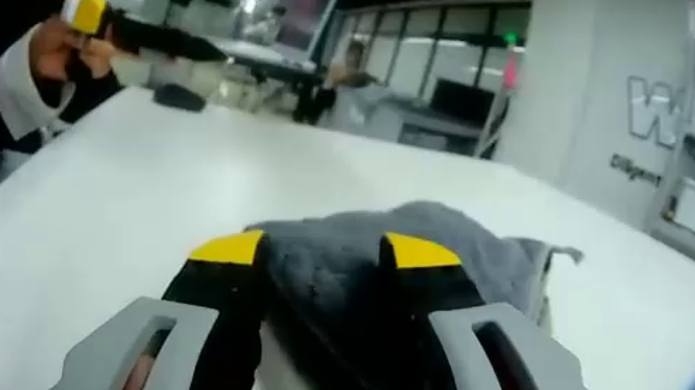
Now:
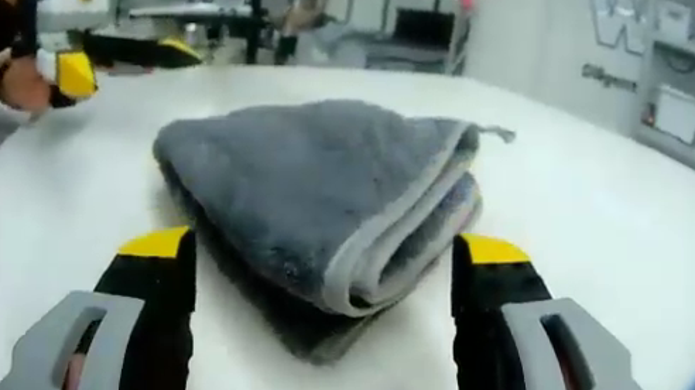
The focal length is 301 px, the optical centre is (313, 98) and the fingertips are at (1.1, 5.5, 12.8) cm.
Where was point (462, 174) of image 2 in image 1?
[543, 299]
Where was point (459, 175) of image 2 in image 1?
[541, 301]
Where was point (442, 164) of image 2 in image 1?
[533, 292]
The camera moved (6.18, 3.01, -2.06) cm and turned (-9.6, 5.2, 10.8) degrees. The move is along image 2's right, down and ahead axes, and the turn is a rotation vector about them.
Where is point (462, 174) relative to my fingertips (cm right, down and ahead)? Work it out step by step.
Match in image 1: (543, 299)
Lens distortion: too large to triangulate
Estimated depth ≈ 16.8 cm
Right of the camera ≈ 9.3 cm
Down from the camera ≈ 4.8 cm
From the fingertips = (right, down, depth) − fingertips = (9.3, 4.8, 16.8) − (1.1, 5.5, 12.8) = (8.2, -0.7, 4.0) cm
Between the fingers? no
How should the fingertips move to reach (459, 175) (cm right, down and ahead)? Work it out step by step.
Match in image 1: (541, 301)
Lens distortion: too large to triangulate
Estimated depth ≈ 16.4 cm
Right of the camera ≈ 8.9 cm
Down from the camera ≈ 4.7 cm
From the fingertips = (right, down, depth) − fingertips = (8.9, 4.7, 16.4) − (1.1, 5.5, 12.8) = (7.8, -0.8, 3.6) cm
Between the fingers? no
